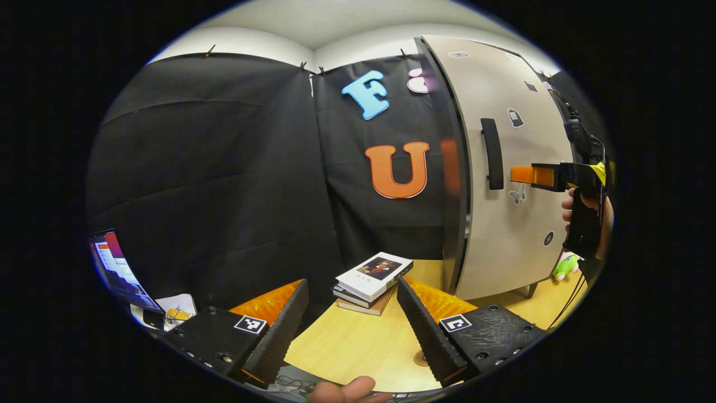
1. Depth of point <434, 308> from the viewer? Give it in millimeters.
around 90 mm
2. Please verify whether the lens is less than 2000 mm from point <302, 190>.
yep
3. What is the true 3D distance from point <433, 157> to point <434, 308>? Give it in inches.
around 30.5 in
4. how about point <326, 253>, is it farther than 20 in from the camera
yep
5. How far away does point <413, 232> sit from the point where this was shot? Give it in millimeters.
around 834 mm
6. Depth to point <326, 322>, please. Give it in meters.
around 0.445 m
